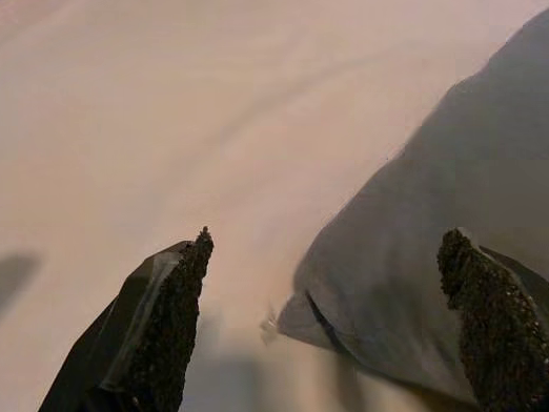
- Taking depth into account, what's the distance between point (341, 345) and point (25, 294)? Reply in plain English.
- Measured point to point, point (341, 345) and point (25, 294) are 19.2 cm apart.
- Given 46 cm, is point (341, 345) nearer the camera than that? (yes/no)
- yes
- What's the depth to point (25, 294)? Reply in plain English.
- Seen from the camera, point (25, 294) lies at a depth of 26.4 cm.
